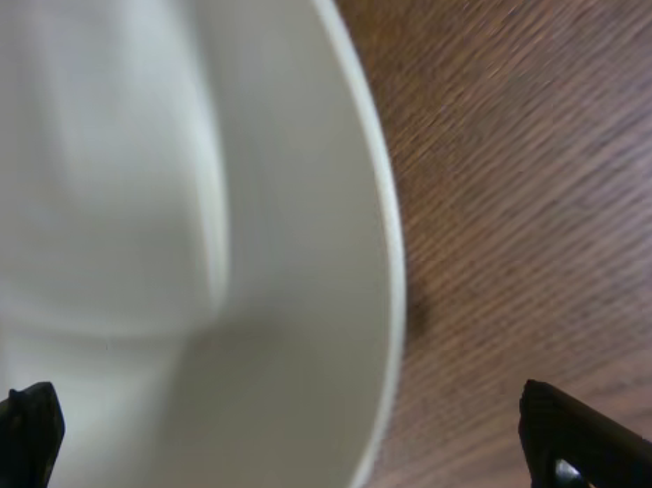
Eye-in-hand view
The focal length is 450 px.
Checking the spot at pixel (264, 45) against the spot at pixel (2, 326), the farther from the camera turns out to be the spot at pixel (2, 326).
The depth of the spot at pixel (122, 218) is 122 millimetres.
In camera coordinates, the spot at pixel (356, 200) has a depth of 112 millimetres.
